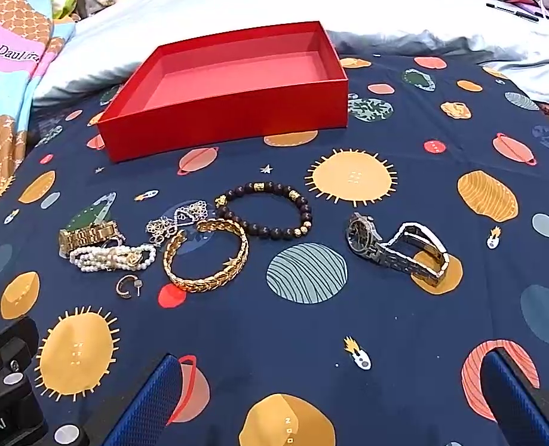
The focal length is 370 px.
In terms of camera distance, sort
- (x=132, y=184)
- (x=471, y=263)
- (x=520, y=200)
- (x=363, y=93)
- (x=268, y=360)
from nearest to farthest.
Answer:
(x=268, y=360) < (x=471, y=263) < (x=520, y=200) < (x=132, y=184) < (x=363, y=93)

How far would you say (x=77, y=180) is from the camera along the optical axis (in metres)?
0.349

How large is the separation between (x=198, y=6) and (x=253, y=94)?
588mm

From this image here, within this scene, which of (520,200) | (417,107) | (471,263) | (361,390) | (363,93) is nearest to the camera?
(361,390)

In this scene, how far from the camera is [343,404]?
164mm

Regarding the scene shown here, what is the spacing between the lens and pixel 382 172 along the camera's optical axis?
11.25 inches

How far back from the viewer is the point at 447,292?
0.200 meters

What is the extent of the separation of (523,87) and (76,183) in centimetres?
64.1

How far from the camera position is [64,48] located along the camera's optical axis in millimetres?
702

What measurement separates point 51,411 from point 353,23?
59.7 centimetres

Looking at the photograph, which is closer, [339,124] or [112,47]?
[339,124]

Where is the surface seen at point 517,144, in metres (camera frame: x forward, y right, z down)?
(0.303, 0.234, -0.084)

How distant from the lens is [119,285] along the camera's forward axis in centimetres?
24.1

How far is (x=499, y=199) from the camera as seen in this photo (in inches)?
9.81

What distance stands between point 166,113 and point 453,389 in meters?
0.311

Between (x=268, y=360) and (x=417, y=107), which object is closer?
(x=268, y=360)

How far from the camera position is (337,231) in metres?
0.247

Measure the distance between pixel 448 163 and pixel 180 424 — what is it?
0.278 meters

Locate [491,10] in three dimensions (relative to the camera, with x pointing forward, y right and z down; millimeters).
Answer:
(655, 481, -519)

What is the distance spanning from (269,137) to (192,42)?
0.268 meters

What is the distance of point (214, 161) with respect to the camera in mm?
324

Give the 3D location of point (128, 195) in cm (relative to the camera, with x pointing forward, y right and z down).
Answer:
(31.3, -13.1, -2.6)

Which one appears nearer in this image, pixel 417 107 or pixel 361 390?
pixel 361 390
